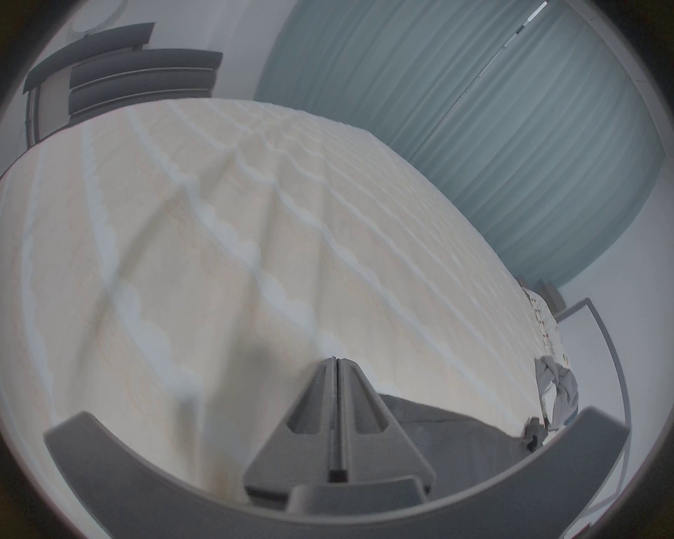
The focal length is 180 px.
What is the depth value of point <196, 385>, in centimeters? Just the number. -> 6.5
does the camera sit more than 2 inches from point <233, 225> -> yes
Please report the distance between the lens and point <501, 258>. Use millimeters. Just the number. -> 1162
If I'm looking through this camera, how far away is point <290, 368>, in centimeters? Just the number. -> 9.3
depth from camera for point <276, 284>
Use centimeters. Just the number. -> 11.8
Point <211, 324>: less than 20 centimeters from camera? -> yes
